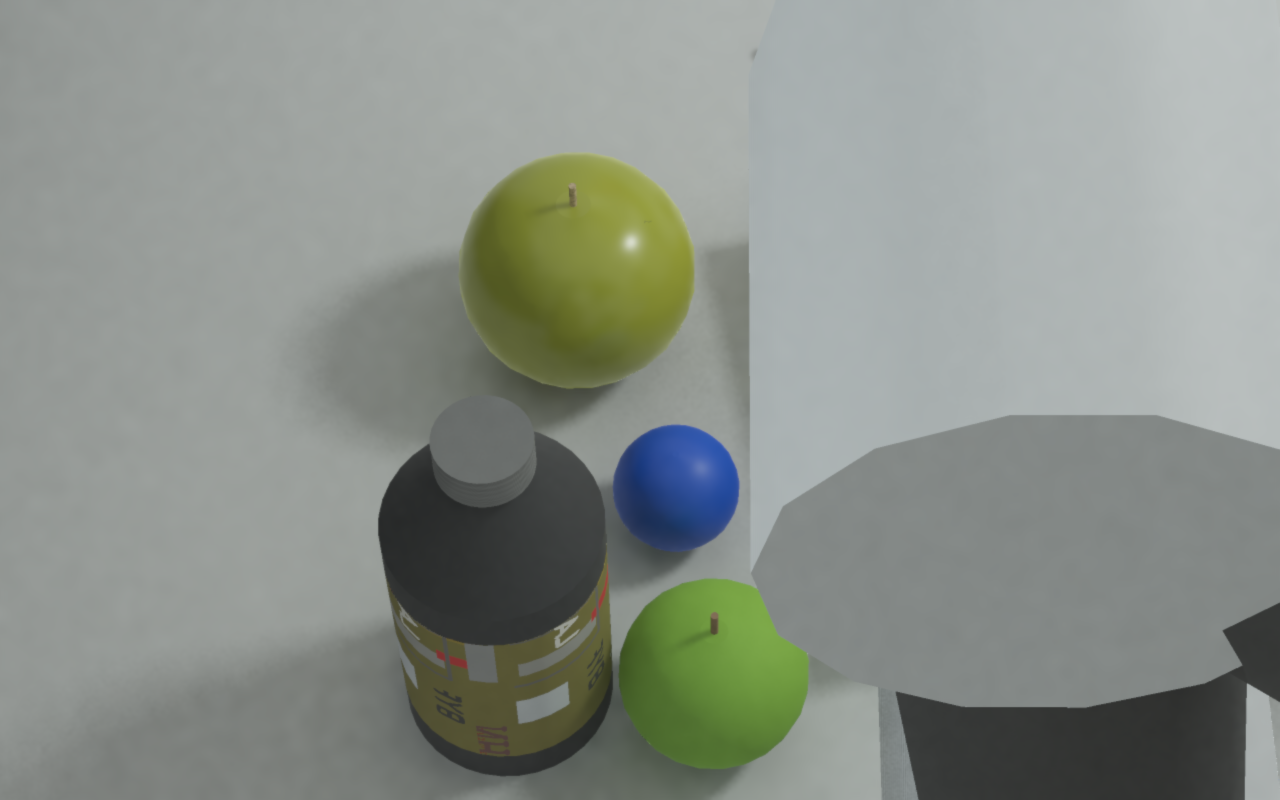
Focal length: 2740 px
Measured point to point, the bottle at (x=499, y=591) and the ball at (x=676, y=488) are one hundred nineteen millimetres apart.
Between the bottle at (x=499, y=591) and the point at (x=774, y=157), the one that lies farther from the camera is the bottle at (x=499, y=591).
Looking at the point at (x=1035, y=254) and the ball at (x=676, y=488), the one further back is the ball at (x=676, y=488).
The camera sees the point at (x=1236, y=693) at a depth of six hundred twenty-eight millimetres.
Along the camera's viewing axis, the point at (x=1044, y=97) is four hundred eighty-eight millimetres out.
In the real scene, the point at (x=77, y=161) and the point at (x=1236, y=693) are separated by five hundred fifty-seven millimetres, point to point.
